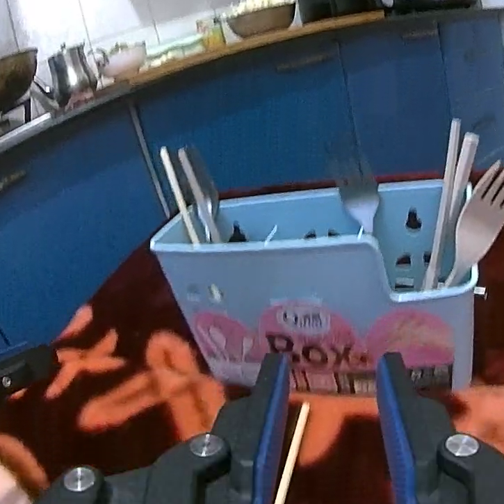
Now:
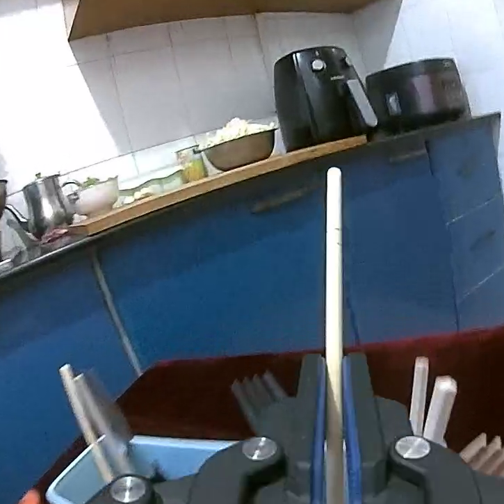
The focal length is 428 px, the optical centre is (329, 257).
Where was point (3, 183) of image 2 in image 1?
[34, 52]
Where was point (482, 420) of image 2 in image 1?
hidden
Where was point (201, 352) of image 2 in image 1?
hidden
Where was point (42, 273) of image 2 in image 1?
[78, 126]
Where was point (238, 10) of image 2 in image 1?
out of view
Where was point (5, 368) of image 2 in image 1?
[42, 216]
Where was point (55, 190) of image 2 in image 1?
[80, 59]
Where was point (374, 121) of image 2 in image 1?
[390, 1]
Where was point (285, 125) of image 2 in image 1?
[303, 1]
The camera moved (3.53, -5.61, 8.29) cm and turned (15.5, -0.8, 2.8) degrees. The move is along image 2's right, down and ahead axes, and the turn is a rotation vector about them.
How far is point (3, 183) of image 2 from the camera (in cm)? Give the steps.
Match in image 1: (34, 52)
Lens distortion: too large to triangulate
Depth by eye ≈ 65.6 cm
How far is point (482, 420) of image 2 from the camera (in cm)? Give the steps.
Match in image 1: hidden, so can't triangulate
Depth by eye ≈ 29.8 cm
